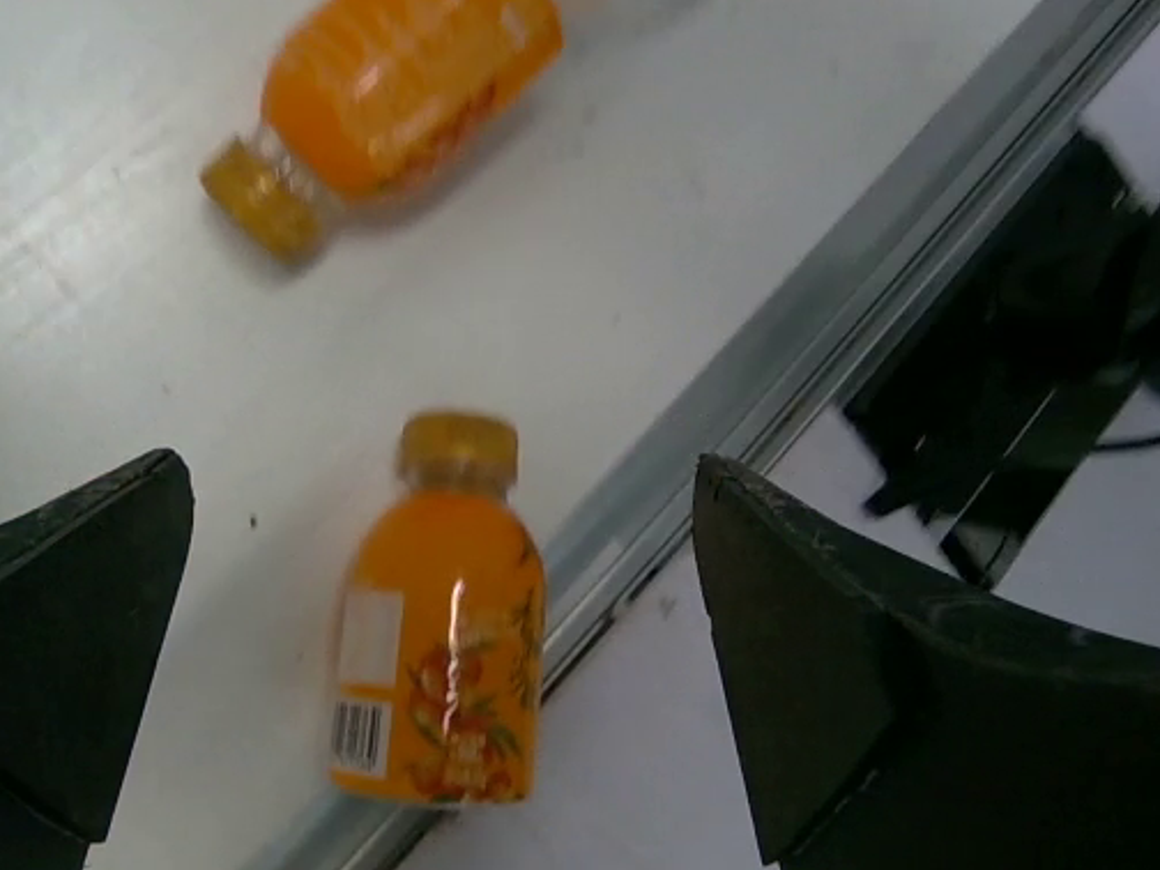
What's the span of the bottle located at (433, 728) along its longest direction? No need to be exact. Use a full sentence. The maximum extent of the bottle located at (433, 728) is roughly 12cm.
